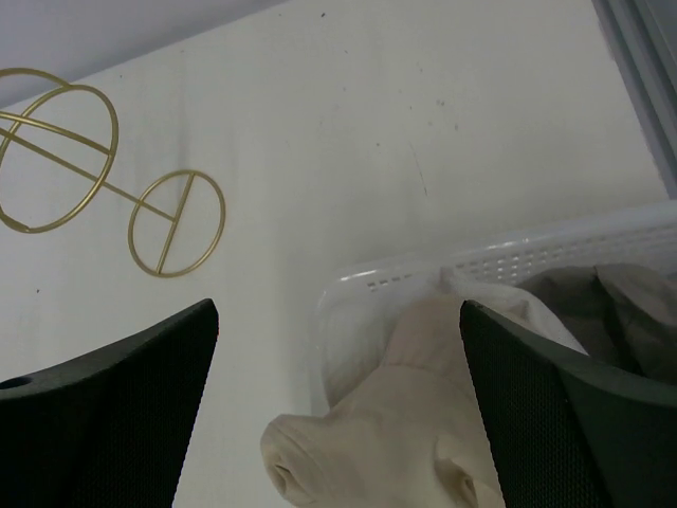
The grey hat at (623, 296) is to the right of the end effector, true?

yes

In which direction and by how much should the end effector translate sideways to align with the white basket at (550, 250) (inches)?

6.1 inches right

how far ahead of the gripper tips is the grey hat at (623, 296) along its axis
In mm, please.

72 millimetres

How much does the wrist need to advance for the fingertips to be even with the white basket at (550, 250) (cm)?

11.4 centimetres

